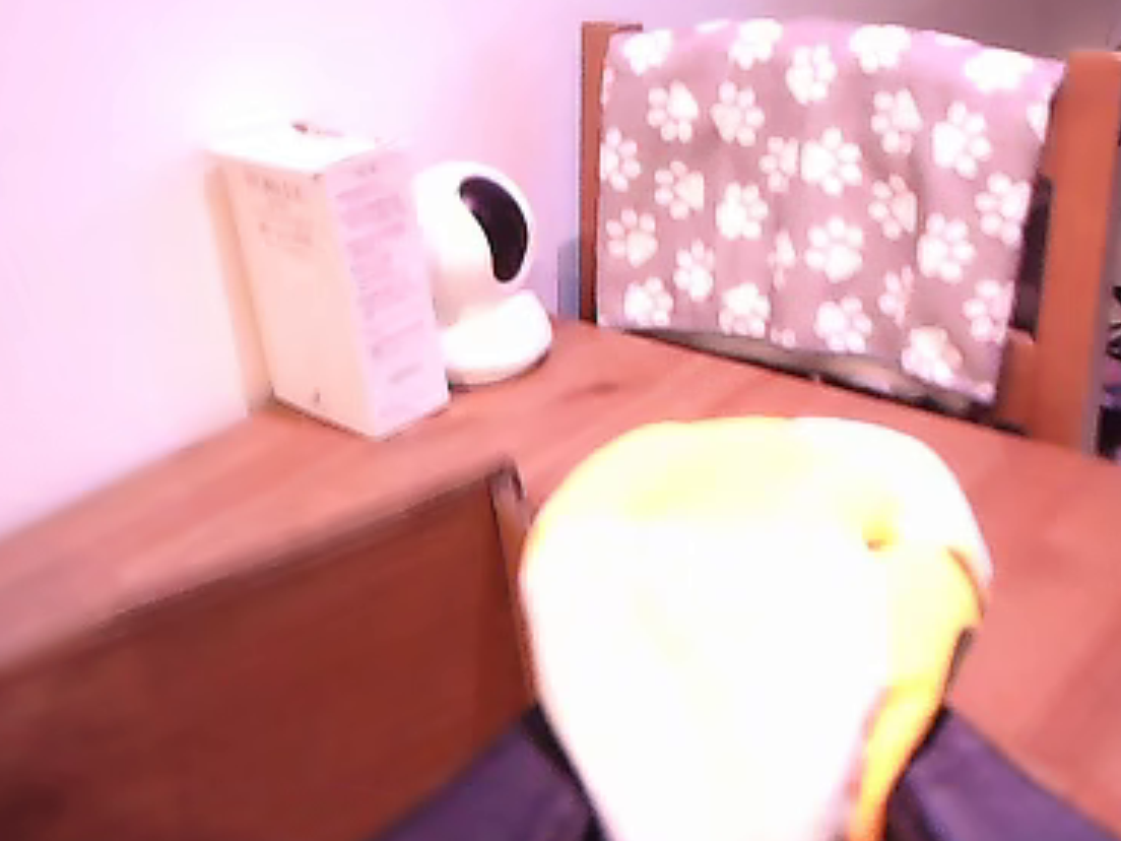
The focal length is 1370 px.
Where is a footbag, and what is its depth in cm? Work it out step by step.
Location: (744, 665)
Endpoints: (580, 776), (950, 673)
Apparent size = √((950 - 580)² + (776 - 673)²) = 384 px
Real size ≈ 2.8 cm
Depth = focal length · real size / apparent size = 1370 · 2.8 / 384 = 10.0 cm
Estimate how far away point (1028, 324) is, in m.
0.708
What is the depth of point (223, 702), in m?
0.319
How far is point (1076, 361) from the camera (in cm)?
69.4
